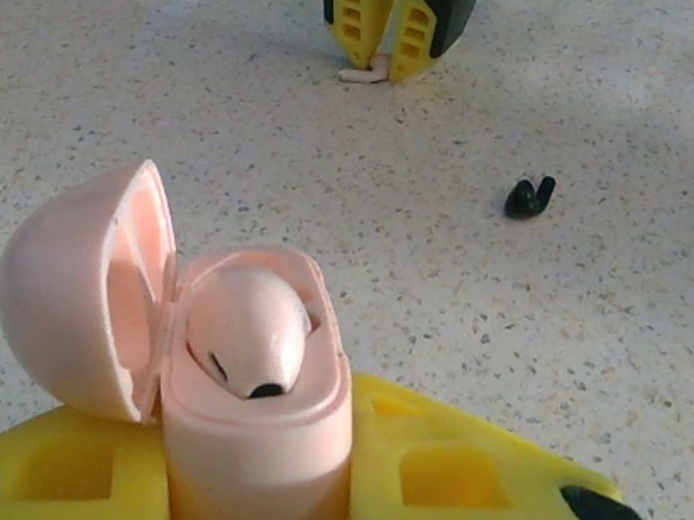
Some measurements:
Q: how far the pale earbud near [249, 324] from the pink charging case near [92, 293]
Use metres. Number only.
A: 0.017
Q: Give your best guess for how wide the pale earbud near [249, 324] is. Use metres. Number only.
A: 0.013
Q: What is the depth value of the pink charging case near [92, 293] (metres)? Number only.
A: 0.061
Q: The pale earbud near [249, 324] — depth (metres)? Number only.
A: 0.068
